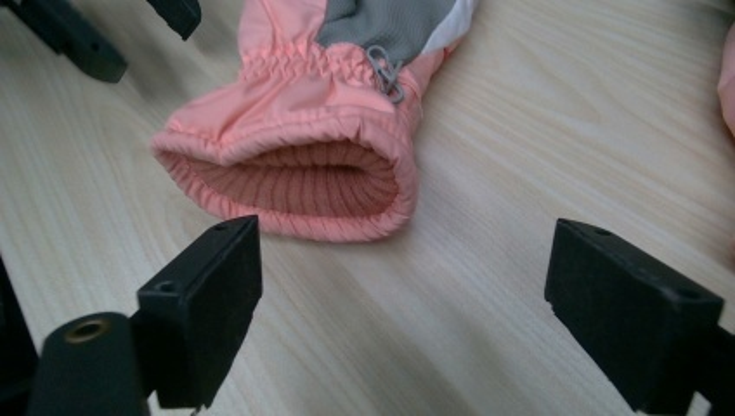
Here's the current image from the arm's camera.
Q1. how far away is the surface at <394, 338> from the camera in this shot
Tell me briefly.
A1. The surface at <394, 338> sits about 5.2 inches away.

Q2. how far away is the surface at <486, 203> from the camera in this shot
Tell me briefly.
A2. The surface at <486, 203> sits about 6.1 inches away.

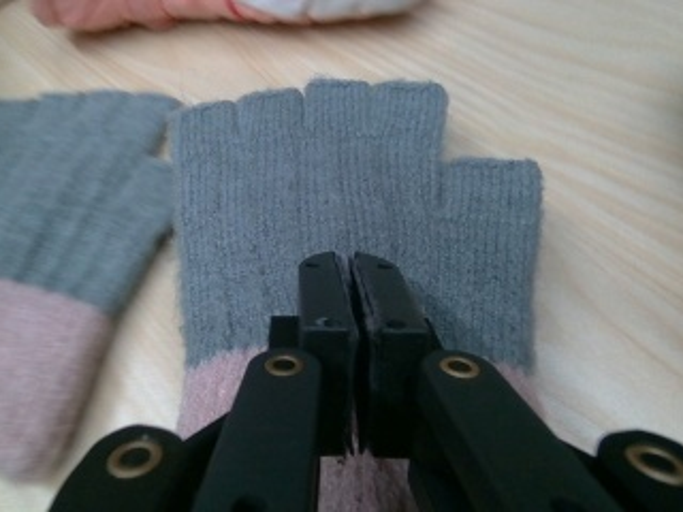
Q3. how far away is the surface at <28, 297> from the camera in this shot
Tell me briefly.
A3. The surface at <28, 297> sits about 5.8 inches away.

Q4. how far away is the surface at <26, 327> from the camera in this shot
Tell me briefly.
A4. The surface at <26, 327> sits about 5.5 inches away.

